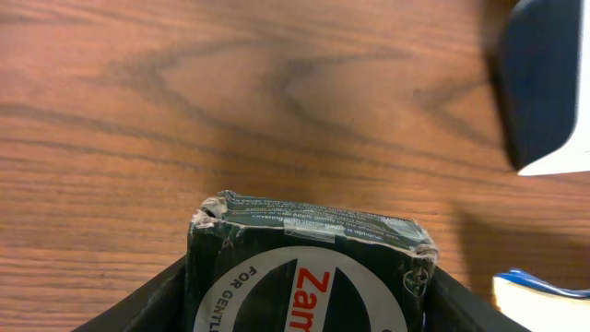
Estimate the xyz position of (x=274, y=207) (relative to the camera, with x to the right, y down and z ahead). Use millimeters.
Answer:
(-6, 11, 81)

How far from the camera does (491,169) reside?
0.205 m

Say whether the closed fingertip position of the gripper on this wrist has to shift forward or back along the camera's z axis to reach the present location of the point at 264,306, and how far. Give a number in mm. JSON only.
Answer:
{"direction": "back", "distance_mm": 23}

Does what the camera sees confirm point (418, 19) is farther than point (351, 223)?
Yes

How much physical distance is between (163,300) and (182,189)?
117 millimetres

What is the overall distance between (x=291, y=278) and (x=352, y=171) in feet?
0.428

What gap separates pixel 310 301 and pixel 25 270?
0.177 m

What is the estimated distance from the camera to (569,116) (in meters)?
0.160

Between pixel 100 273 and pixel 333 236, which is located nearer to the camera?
pixel 333 236

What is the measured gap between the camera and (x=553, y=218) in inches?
7.96

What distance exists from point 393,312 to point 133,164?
0.167 m

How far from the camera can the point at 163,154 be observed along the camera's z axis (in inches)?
7.21

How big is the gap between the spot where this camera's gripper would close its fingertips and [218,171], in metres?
0.105

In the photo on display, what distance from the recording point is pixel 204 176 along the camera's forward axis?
18.3 cm

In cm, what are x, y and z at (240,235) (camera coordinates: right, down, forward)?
(-1.3, 1.6, 7.0)

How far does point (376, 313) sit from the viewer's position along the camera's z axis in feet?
0.234

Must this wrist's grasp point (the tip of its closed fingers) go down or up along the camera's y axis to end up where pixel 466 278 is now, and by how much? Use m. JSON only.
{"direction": "down", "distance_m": 0.036}

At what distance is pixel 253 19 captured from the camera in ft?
0.682

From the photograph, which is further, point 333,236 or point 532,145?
point 532,145

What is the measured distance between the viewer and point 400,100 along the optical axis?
20.8 centimetres

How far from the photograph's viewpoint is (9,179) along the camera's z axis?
170mm

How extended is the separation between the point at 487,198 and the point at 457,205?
0.88 inches

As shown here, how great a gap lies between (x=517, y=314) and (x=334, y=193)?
11.0 centimetres

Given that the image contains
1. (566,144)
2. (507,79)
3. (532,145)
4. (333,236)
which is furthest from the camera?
(507,79)

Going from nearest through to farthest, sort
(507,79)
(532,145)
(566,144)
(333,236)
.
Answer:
(333,236) → (566,144) → (532,145) → (507,79)

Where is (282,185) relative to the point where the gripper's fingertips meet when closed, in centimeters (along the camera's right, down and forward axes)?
(-0.8, -2.2, 9.1)

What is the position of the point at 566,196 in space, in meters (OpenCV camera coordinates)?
(0.188, 0.021, 0.207)
